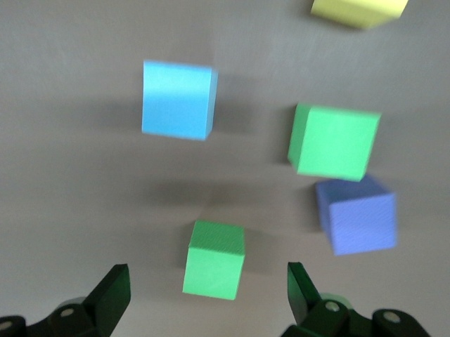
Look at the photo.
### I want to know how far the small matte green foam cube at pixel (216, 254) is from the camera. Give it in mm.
286mm

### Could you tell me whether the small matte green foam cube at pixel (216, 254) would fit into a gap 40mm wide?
No

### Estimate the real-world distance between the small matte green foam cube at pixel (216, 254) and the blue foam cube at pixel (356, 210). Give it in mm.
148mm

